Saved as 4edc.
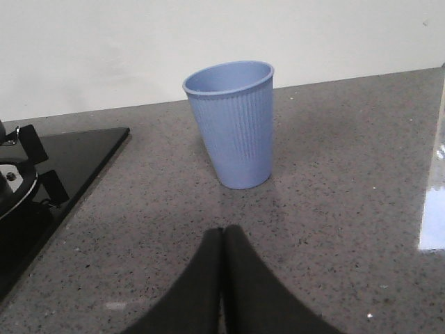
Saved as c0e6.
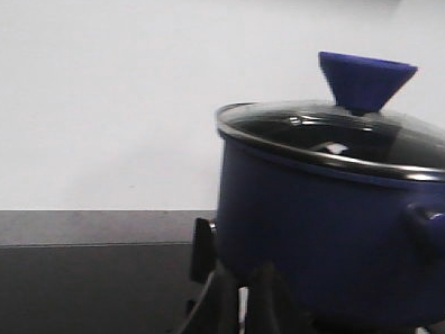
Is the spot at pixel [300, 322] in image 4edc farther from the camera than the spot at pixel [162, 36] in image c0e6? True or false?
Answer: false
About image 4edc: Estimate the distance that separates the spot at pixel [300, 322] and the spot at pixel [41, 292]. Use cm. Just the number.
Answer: 26.4
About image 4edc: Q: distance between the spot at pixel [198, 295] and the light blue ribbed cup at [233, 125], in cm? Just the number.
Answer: 21.8
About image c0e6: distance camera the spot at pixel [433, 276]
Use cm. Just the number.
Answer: 28.6
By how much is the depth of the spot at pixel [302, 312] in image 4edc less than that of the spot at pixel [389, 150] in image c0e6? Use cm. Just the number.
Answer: 21.9
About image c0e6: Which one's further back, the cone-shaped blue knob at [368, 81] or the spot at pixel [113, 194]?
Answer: spot at pixel [113, 194]
